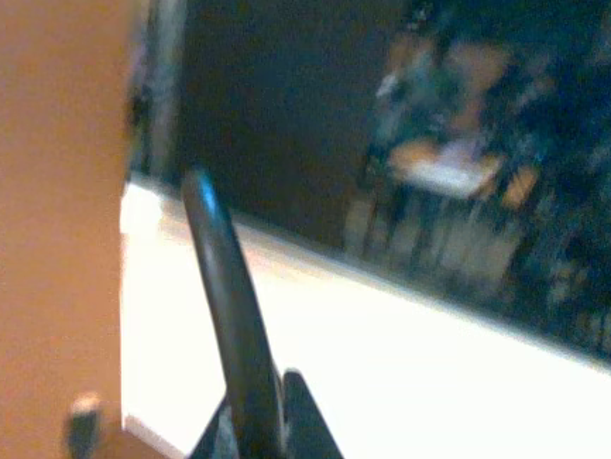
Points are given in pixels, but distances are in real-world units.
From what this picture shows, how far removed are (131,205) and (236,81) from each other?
227 millimetres

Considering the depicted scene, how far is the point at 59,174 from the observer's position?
0.512m

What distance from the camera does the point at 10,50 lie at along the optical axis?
0.418 metres

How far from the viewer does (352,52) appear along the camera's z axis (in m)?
0.528

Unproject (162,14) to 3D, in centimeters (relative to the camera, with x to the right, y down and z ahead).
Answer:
(-19.2, -28.8, 60.1)

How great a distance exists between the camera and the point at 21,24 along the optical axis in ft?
1.379

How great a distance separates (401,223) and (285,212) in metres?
0.154

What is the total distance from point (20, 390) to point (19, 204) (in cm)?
24.7

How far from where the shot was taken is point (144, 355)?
682mm

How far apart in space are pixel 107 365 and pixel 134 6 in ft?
1.660

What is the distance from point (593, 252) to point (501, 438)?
0.207 m

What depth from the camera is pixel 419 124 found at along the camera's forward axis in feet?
1.741

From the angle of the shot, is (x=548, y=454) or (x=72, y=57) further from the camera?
(x=72, y=57)

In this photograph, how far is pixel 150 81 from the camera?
633 millimetres

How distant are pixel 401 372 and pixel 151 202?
386 millimetres

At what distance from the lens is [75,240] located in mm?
559

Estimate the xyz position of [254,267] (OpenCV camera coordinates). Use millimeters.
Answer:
(-64, 47, 568)

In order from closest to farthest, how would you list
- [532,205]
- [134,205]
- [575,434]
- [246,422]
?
[246,422] < [575,434] < [532,205] < [134,205]

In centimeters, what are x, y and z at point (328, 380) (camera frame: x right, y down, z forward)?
(2.5, 17.7, 53.9)

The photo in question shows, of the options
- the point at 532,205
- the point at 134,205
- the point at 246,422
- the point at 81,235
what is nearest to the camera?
the point at 246,422

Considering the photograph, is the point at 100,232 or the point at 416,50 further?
the point at 100,232

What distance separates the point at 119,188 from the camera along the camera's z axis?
598 millimetres

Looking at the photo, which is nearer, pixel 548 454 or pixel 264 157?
pixel 548 454
